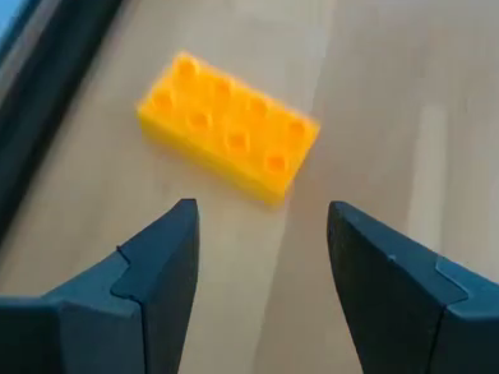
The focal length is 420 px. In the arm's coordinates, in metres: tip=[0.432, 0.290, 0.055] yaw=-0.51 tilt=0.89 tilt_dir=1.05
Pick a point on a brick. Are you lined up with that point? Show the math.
Brick: pixel (229, 127)
Going straight down, the gripper lands at: (251, 272)
Offset right in the picture: about -0.009 m
Offset up in the picture: about 0.051 m
Picture right, in the arm's axes = (cos(yaw), sin(yaw)) = (cos(-0.51), sin(-0.51)) = (0.873, -0.488)
Picture up, in the arm's axes = (-sin(yaw), cos(yaw)) = (0.488, 0.873)
Move = offset right * picture right + offset up * picture up = -0.009 * (0.873, -0.488) + 0.051 * (0.488, 0.873) = (0.017, 0.049) m
Goal = tip + move = (0.432, 0.290) + (0.017, 0.049) = (0.449, 0.339) m
Distance to move = sqrt(0.017^2 + 0.049^2) = 0.052 m
Lined up (within 0.02 m)? 0.052 >= 0.02, so no
